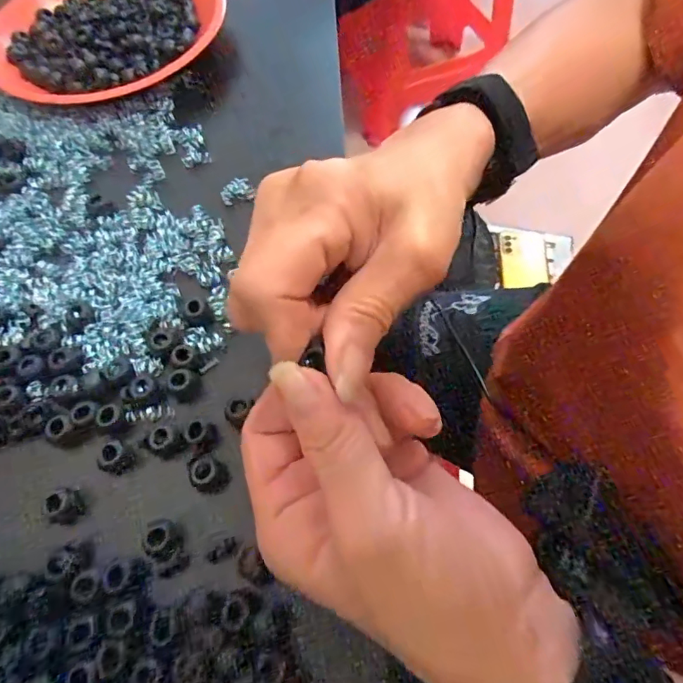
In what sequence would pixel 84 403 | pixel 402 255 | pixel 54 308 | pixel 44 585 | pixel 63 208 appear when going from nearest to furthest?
pixel 402 255, pixel 44 585, pixel 84 403, pixel 54 308, pixel 63 208

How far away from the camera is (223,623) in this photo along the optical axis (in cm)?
21.1

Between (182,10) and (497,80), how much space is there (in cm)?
30.8

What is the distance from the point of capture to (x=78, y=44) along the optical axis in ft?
1.175

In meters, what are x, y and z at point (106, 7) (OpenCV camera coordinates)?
(-0.200, -0.284, 0.386)

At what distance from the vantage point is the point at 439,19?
0.366m

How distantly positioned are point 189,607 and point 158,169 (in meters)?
0.264

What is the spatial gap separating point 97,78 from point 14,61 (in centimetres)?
8.4

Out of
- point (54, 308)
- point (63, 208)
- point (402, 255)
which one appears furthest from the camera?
point (63, 208)

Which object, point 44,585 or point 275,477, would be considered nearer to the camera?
point 275,477

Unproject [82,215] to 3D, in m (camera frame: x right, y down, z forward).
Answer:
(-0.169, -0.083, 0.307)

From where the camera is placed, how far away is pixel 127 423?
249 mm

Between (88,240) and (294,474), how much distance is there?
0.219 metres

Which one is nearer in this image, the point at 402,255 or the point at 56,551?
the point at 402,255

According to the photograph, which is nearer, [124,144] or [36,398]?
[36,398]

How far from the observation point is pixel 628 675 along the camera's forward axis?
175 millimetres

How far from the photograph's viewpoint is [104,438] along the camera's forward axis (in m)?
0.246

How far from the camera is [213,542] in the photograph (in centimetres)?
22.8

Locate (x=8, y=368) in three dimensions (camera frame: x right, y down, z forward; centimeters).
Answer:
(-18.1, 1.4, 26.3)

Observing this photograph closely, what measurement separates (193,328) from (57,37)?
0.963 ft

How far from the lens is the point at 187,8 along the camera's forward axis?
1.266 feet

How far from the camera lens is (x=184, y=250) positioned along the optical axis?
0.293 m

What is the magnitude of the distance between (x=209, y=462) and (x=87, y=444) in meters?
0.062
